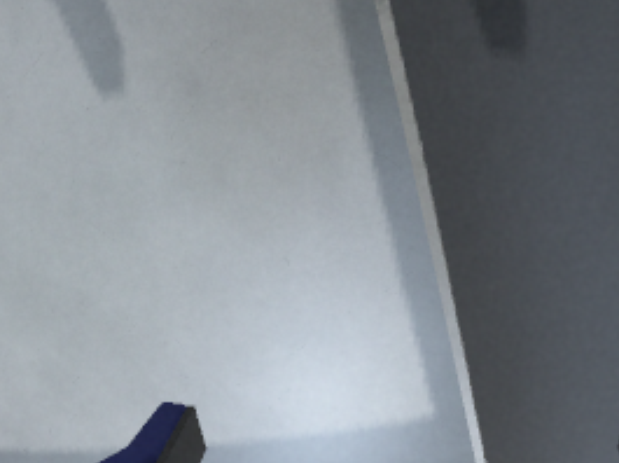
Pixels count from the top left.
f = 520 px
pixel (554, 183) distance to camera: 14.5 cm
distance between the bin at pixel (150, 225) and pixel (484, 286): 11.0 cm
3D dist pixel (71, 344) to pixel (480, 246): 15.9 cm
